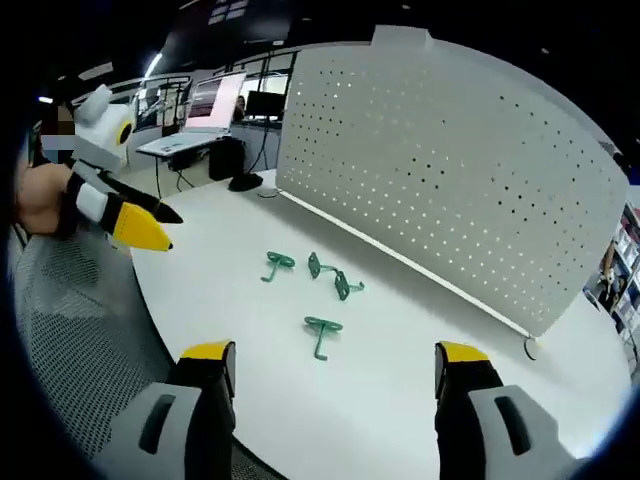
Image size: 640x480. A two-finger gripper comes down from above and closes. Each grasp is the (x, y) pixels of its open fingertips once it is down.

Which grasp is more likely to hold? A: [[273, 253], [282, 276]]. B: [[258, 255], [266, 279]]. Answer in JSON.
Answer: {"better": "A", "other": "slips"}

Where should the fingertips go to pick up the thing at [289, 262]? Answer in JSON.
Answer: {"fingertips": [[266, 280], [285, 253]]}

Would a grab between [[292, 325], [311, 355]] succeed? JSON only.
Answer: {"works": false, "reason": "misses"}

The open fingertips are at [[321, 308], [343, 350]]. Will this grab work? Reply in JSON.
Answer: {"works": true}

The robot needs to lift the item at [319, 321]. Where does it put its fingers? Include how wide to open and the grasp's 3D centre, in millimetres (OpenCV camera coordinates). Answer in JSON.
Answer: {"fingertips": [[291, 328], [352, 325]], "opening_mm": 73, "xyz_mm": [-12, 95, 233]}

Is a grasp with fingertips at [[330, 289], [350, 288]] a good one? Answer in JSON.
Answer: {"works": true}

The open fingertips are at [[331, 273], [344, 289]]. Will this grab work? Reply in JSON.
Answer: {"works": false, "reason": "finger_hits_object"}

